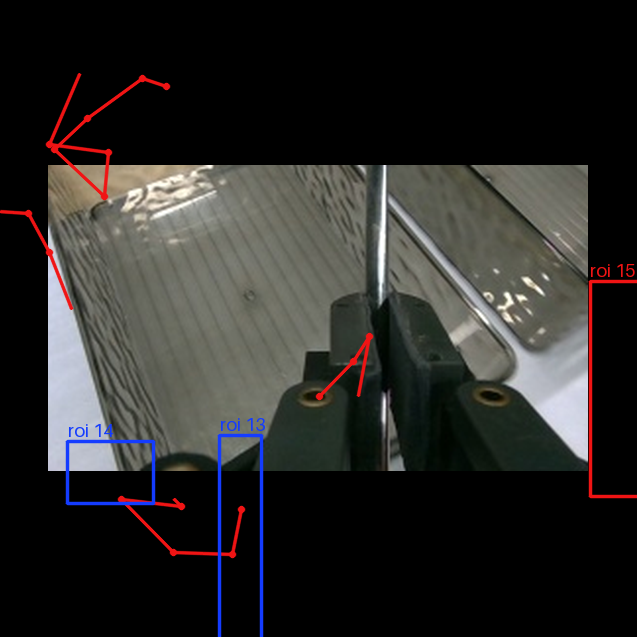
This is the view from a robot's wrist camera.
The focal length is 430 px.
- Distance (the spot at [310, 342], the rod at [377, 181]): 17 centimeters
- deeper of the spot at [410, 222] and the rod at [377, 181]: The spot at [410, 222]
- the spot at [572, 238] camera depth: 29 centimeters
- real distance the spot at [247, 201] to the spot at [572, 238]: 24 centimeters
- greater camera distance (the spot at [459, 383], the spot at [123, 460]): The spot at [123, 460]
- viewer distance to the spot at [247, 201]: 31 centimeters
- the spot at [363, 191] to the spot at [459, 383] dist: 17 centimeters
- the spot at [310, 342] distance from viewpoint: 26 centimeters
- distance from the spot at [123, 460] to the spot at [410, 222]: 23 centimeters
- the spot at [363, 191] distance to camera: 23 centimeters
